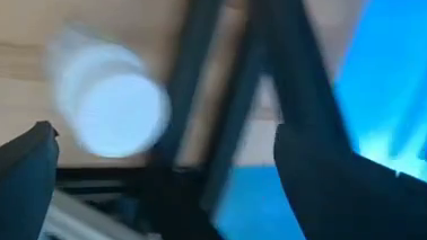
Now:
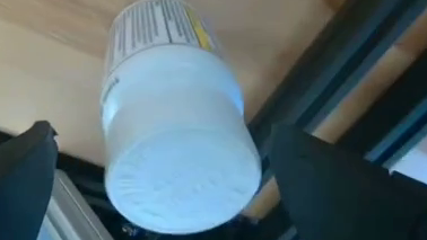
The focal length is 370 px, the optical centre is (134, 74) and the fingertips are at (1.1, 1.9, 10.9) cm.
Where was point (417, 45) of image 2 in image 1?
[241, 2]
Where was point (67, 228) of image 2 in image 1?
[71, 221]
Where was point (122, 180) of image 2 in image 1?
[88, 130]
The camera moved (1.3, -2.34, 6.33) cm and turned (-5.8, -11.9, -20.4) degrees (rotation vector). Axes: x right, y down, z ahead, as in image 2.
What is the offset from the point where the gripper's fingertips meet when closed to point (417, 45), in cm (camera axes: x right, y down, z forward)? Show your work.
In image 1: (241, 2)
Lens distortion: small
Corrected for the turn = (241, 2) rotated by (5.8, 11.9, 20.4) degrees = (361, 16)
Disparity in x = 361 - 417 = -56 px
Pixels from centre = 361 - 134 = 227 px
Depth = (focal length · move right - pixels from centre · move ahead) / disparity = (370 · 1.3 - 227 · 6.33) / (-56) = (481 - 1436.91) / (-56) = -955.91 / (-56) = 17.1 cm
Right of the camera = (x - centre x) · depth / focal length = (417 - 134) · 17.1 / 370 = 13.1 cm
Down from the camera = (y - centre y) · depth / focal length = (45 - 74) · 17.1 / 370 = -1.3 cm
From the fingertips = (right, down, depth) - fingertips = (13.1, -1.3, 17.1) - (1.1, 1.9, 10.9) = (12.0, -3.2, 6.2) cm
Between the fingers? no
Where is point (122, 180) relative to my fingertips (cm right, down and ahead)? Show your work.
In image 1: (88, 130)
Lens distortion: small
Corrected for the turn = (88, 130) rotated by (5.8, 11.9, 20.4) degrees = (154, 87)
Disparity in y = 87 - 180 = -93 px
Pixels from centre = 87 - 74 = 13 px
Depth = (focal length · move down - pixels from centre · move ahead) / disparity = (370 · (-2.34) - 13 · 6.33) / (-93) = (-865.8 - 82.29) / (-93) = -948.09 / (-93) = 10.2 cm
Right of the camera = (x - centre x) · depth / focal length = (122 - 134) · 10.2 / 370 = -0.3 cm
Down from the camera = (y - centre y) · depth / focal length = (180 - 74) · 10.2 / 370 = 2.9 cm
From the fingertips = (right, down, depth) - fingertips = (-0.3, 2.9, 10.2) - (1.1, 1.9, 10.9) = (-1.4, 1.0, -0.7) cm
Between the fingers? yes
